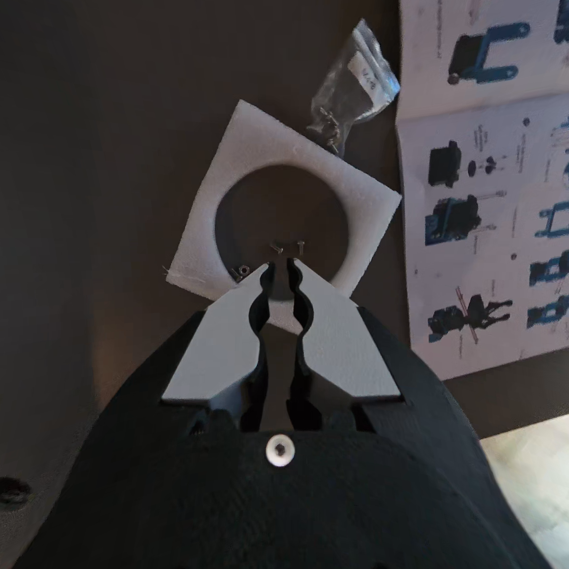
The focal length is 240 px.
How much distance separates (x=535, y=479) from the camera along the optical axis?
191.7cm

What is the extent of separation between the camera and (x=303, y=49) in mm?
144

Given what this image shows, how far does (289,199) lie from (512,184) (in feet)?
0.555

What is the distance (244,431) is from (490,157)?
279 mm

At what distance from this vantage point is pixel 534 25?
0.146 m

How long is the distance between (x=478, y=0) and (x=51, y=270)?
30.5 cm

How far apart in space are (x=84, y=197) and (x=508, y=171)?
29.0cm

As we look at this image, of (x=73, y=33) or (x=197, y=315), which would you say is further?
(x=73, y=33)

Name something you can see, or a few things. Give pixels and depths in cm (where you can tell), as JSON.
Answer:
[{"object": "instruction sheet", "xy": [492, 191], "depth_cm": 17.8}, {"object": "nut", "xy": [243, 270]}]

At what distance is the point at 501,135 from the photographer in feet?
0.553

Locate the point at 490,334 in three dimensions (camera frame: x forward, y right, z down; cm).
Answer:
(21.0, 18.1, 4.4)

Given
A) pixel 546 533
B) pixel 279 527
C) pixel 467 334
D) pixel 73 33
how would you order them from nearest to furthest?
1. pixel 279 527
2. pixel 73 33
3. pixel 467 334
4. pixel 546 533

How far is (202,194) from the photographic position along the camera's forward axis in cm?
14.4

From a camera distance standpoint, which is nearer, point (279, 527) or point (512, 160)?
point (279, 527)

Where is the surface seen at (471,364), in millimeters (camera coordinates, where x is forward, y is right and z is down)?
(214, 168, 72)

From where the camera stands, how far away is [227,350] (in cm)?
7.8

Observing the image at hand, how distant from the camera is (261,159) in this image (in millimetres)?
143

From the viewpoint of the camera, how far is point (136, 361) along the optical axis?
6.74 inches
